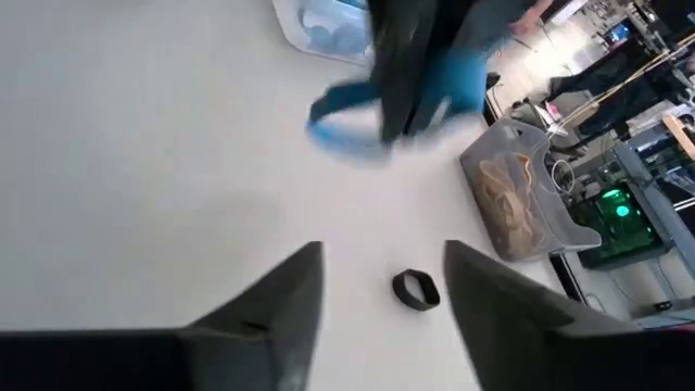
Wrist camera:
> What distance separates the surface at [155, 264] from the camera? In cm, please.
It's roughly 24.2 cm from the lens.
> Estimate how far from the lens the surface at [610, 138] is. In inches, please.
Around 115.8 in.
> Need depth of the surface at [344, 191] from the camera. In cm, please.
It's about 37.3 cm away.
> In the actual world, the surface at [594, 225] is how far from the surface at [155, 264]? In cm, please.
roughly 293.6 cm
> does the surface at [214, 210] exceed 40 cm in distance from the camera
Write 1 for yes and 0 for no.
0
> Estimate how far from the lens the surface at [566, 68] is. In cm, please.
Maybe 396.0 cm.
